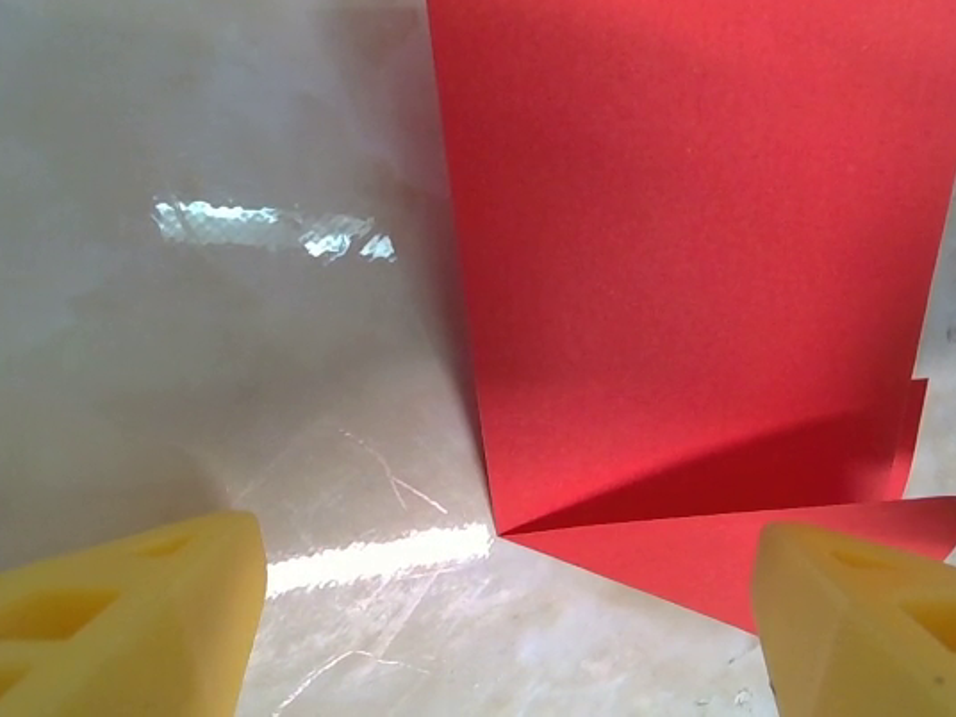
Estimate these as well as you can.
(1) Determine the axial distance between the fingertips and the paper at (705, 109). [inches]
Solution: 1.1 inches
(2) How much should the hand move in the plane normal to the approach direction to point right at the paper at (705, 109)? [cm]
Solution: 2.6 centimetres to the right, 5.3 centimetres up
